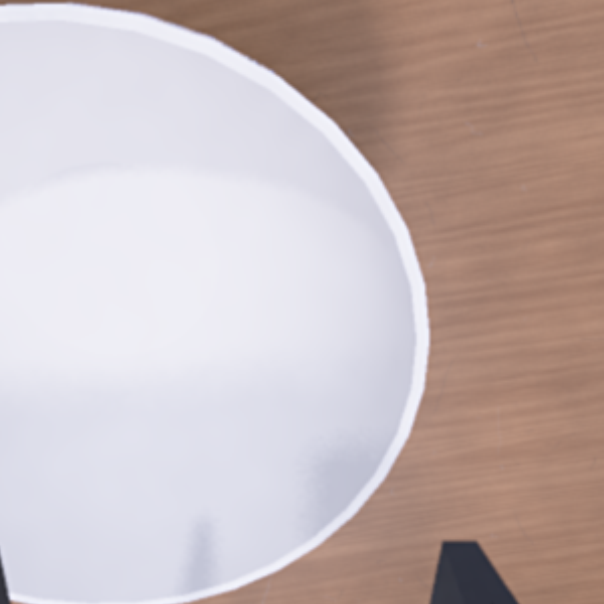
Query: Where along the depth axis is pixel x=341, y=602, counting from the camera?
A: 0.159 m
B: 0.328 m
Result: B
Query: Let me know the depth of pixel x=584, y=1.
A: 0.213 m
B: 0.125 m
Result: A
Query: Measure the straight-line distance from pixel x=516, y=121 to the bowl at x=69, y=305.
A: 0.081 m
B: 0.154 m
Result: B
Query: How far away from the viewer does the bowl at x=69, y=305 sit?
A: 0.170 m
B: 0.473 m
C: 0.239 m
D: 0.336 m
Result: C
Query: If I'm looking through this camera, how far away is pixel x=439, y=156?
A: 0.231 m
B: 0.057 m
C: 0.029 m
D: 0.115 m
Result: A
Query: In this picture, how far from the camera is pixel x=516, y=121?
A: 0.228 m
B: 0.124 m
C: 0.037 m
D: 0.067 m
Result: A
